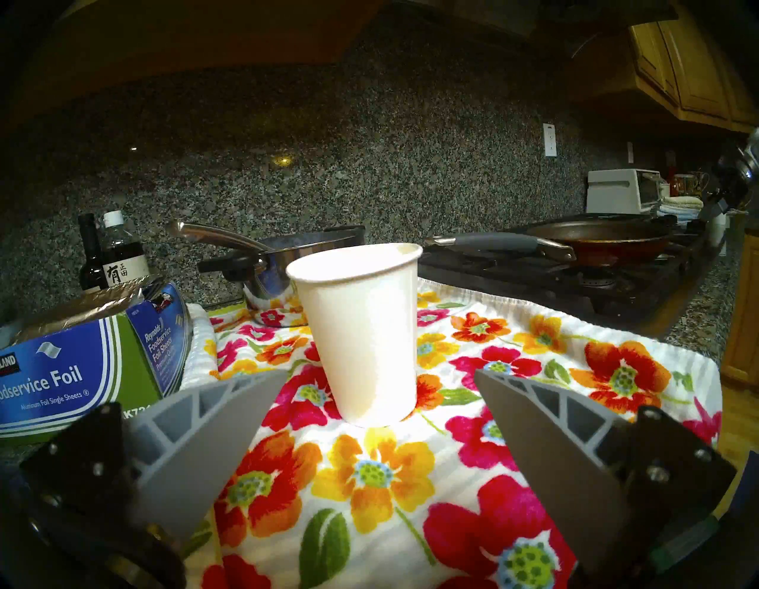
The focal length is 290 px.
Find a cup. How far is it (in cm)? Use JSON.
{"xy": [357, 293], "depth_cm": 14.4}
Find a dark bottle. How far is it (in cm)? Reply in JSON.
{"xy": [125, 262], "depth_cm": 38.0}
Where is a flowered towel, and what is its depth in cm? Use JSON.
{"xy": [422, 502], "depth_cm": 12.9}
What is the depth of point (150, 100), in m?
0.42
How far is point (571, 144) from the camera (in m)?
0.98
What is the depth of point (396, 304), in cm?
15.6
